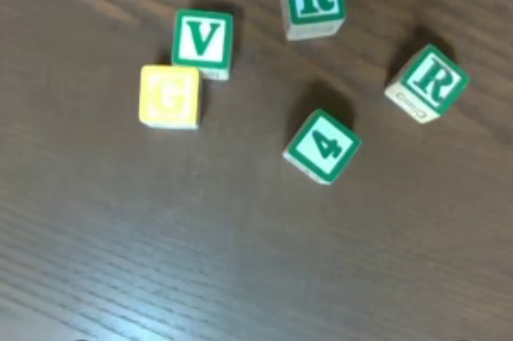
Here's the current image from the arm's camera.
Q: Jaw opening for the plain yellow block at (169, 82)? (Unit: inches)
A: 1.2
